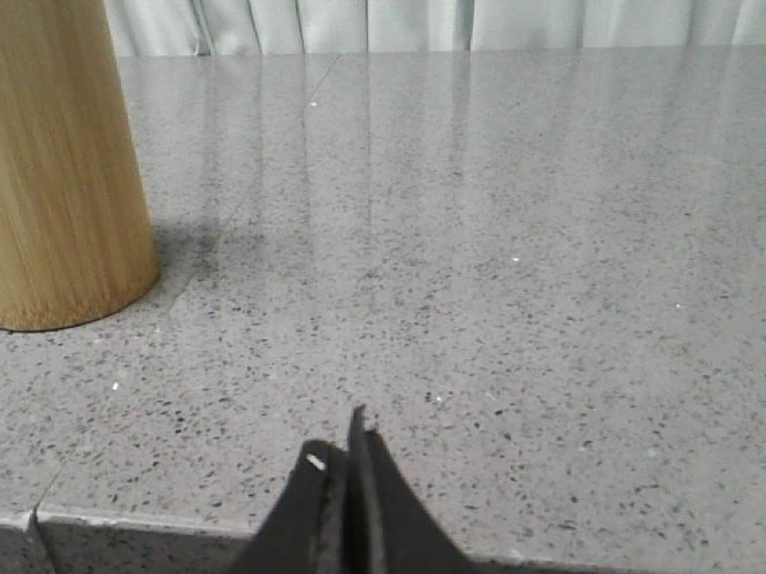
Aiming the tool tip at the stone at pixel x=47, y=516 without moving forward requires eighty-five millimetres left and fifty-three millimetres down.
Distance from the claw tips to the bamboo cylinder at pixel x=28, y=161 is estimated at one hundred eighty-five millimetres.
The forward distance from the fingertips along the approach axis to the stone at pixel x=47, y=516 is sixty millimetres.
